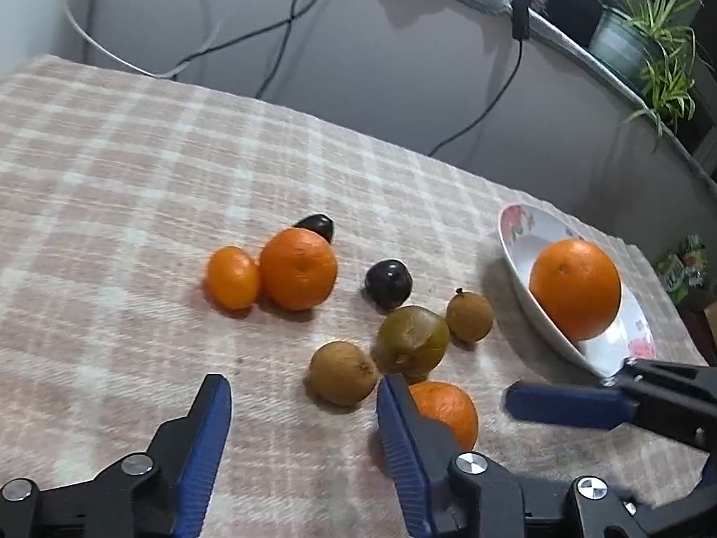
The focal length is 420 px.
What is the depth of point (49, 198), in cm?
18.6
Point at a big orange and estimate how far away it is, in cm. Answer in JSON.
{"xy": [299, 266], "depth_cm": 18.1}
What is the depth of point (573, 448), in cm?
19.1
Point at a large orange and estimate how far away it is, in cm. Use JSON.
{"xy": [574, 281], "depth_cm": 20.9}
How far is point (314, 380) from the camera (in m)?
0.159
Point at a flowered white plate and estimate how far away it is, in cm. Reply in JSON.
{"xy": [529, 229], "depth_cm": 30.7}
